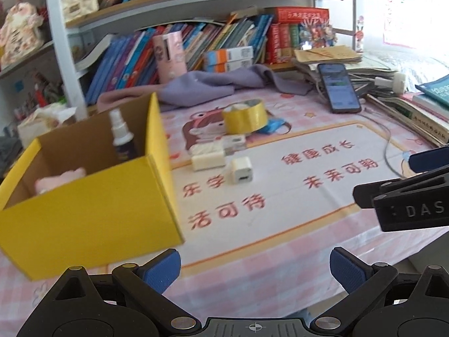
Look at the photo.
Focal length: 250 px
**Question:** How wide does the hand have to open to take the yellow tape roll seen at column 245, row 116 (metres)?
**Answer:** 0.077 metres.

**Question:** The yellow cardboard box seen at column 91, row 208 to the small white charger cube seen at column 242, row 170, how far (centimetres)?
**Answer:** 19.5 centimetres.

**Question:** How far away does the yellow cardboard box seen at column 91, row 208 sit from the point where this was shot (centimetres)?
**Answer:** 19.0 centimetres.

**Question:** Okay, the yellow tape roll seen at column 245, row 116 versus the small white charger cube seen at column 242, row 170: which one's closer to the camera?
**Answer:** The small white charger cube.

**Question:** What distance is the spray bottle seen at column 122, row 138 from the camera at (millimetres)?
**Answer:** 310 millimetres.

